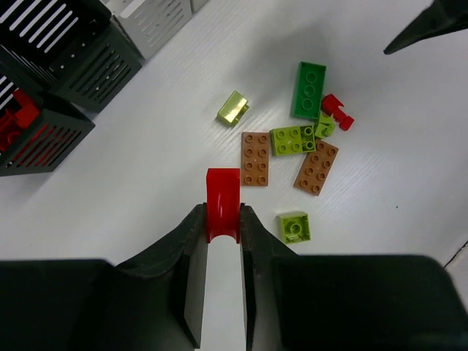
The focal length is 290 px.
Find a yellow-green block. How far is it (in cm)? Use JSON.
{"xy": [232, 110], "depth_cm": 30.9}
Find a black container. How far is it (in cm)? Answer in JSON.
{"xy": [62, 45], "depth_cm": 30.9}
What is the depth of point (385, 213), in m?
0.36
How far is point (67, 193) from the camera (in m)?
0.33
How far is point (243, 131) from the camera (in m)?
0.34
